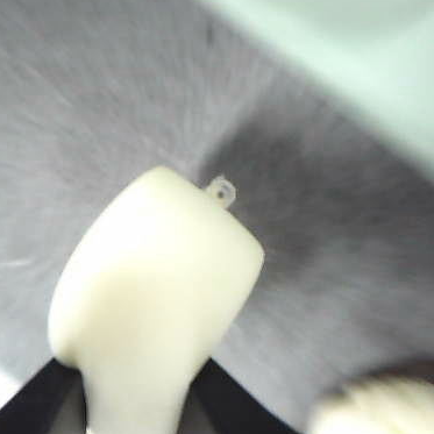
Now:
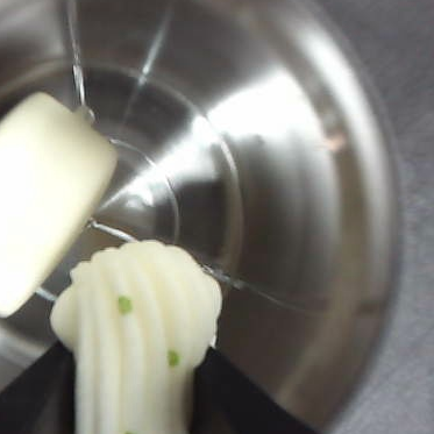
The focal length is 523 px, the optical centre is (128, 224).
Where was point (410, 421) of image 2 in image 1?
out of view
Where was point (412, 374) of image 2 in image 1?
out of view
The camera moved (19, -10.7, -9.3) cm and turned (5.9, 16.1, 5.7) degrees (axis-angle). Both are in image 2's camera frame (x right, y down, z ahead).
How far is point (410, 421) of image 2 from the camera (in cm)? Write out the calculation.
In image 1: out of view, so can't triangulate
Estimated depth ~ 28.9 cm
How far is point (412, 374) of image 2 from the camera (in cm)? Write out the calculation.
In image 1: out of view, so can't triangulate
Estimated depth ~ 28.7 cm
